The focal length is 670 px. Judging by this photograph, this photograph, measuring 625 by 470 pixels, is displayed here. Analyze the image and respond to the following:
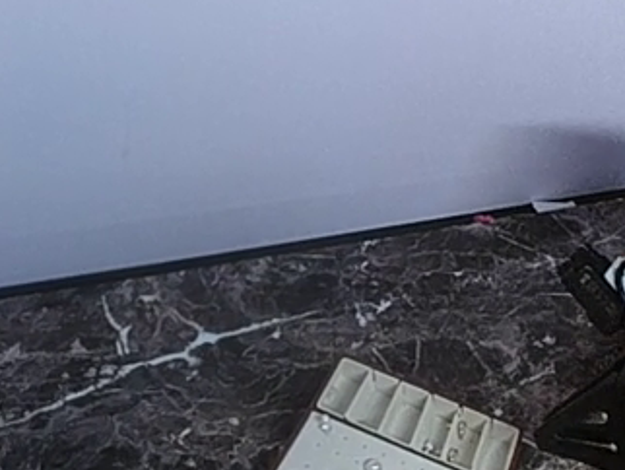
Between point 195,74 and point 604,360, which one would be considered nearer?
point 195,74

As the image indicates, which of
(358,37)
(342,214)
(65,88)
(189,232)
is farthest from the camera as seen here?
(342,214)

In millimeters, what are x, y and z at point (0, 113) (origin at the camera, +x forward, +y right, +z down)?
(472, -239, -97)

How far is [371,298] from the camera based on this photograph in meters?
0.60

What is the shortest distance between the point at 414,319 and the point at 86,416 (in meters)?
0.29

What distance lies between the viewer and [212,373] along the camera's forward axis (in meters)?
0.51

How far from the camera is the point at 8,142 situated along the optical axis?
490mm

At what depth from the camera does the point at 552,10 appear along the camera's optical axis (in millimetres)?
625

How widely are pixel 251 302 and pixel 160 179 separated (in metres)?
0.13

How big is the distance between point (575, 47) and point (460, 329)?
1.084ft

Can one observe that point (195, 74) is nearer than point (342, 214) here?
Yes

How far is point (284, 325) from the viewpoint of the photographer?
0.56 m

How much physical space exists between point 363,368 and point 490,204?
339mm

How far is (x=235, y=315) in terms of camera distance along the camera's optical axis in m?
0.56

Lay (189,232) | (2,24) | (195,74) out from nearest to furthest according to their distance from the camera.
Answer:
(2,24), (195,74), (189,232)

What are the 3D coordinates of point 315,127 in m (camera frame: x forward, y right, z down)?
(0.600, 0.004, -0.097)

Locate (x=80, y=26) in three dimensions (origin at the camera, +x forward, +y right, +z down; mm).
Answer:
(459, -168, -158)

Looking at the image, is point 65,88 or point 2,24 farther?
point 65,88

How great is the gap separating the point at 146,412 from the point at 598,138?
618mm

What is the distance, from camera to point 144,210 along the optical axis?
1.913 ft

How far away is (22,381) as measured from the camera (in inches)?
18.51

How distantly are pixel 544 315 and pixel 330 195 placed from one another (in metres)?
0.24

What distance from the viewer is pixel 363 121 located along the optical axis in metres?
0.62
